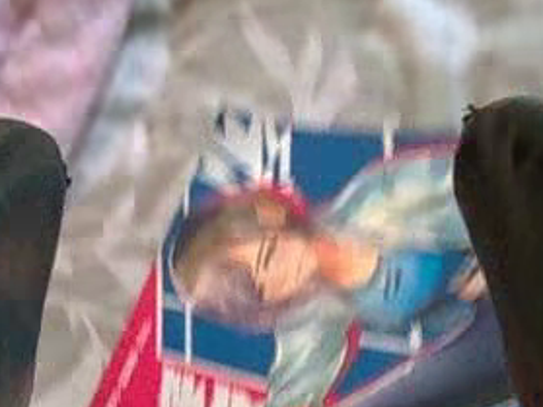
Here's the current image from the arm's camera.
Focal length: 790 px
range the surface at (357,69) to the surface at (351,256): 9 centimeters
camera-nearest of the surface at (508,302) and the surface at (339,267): the surface at (508,302)
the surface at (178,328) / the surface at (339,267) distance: 6 centimeters
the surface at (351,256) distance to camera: 25 centimeters
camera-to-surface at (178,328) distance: 25 centimeters
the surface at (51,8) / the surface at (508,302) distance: 32 centimeters
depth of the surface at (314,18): 34 centimeters
